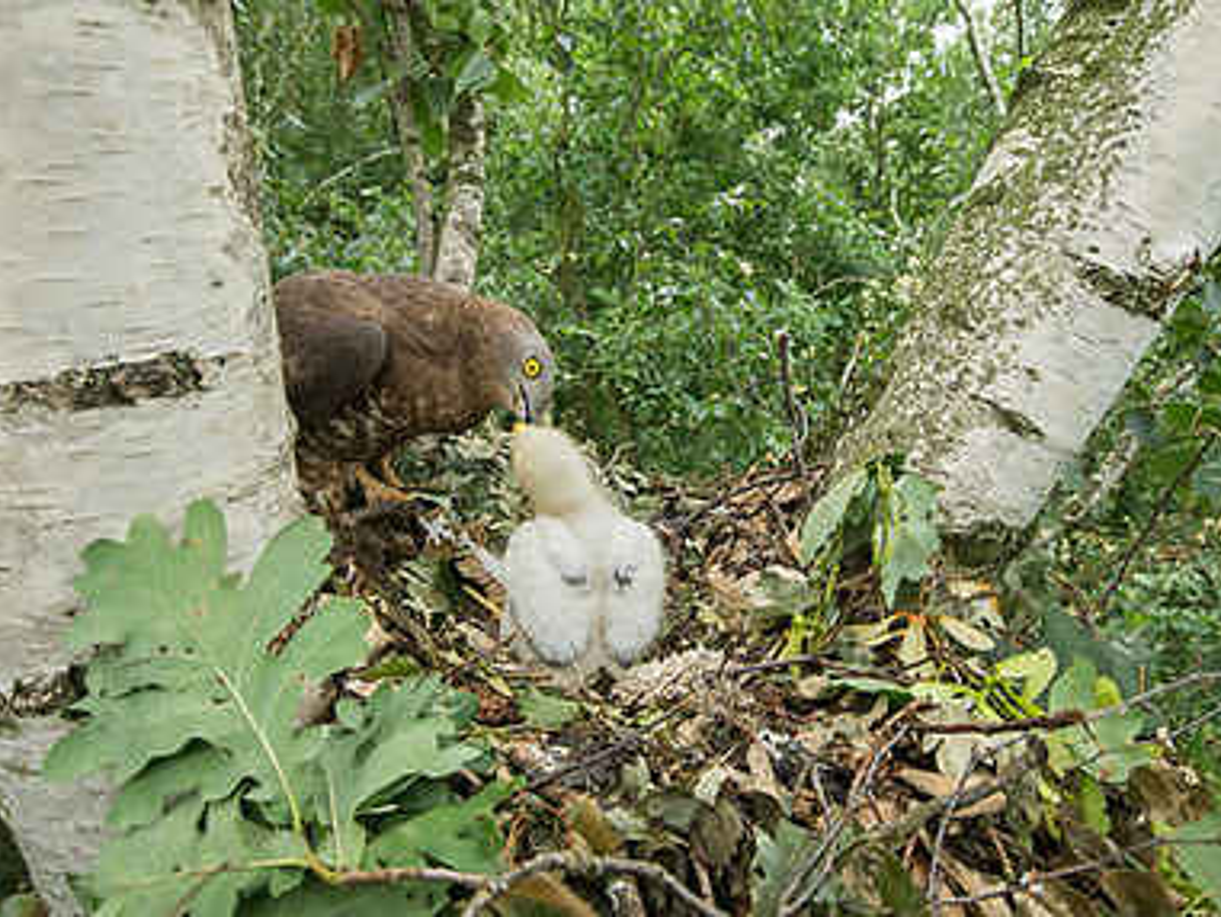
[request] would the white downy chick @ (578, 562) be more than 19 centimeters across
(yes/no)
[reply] No
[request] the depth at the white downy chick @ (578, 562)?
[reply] Approx. 94.9 centimeters
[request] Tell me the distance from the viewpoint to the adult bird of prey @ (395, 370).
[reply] Approx. 133.9 centimeters
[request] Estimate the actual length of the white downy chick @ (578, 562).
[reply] Approx. 23.2 centimeters
